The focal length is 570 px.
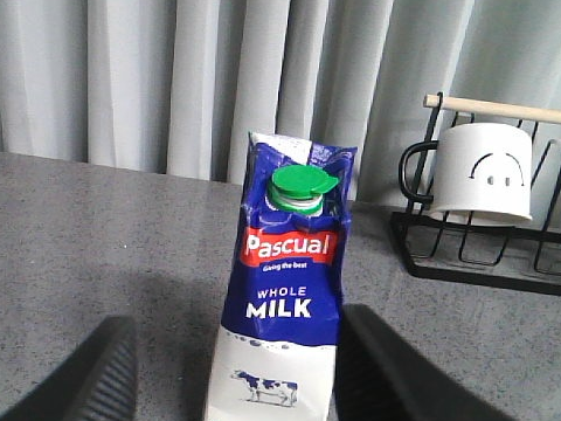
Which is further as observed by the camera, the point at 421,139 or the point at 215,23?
the point at 421,139

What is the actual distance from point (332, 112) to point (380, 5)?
14.3 centimetres

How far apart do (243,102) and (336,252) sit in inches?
18.03

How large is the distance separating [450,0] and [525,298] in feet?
1.11

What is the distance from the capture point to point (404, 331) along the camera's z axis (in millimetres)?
525

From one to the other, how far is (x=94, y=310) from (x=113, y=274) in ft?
0.19

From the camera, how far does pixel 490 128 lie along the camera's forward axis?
557 millimetres

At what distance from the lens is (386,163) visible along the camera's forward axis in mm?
772

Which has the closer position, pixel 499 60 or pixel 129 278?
pixel 129 278

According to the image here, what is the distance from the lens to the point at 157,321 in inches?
19.07

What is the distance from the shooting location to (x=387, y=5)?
2.193 ft

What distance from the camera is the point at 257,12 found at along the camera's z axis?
0.67m

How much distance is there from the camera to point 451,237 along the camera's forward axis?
693mm

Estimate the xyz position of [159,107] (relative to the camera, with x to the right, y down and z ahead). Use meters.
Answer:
(-0.160, -0.137, 0.751)

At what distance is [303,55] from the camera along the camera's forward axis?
27.27 inches

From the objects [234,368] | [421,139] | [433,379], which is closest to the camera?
[433,379]

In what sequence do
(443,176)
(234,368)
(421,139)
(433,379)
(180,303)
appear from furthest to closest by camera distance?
(421,139) > (443,176) > (180,303) > (234,368) > (433,379)

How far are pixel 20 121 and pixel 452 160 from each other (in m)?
0.53

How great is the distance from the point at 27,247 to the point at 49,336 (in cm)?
14.0

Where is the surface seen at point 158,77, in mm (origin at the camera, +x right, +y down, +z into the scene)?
(-157, -171, 731)

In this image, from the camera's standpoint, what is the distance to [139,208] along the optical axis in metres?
0.66

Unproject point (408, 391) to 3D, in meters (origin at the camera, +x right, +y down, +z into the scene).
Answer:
(0.018, 0.026, 0.084)

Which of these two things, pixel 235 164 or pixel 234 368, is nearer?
pixel 234 368
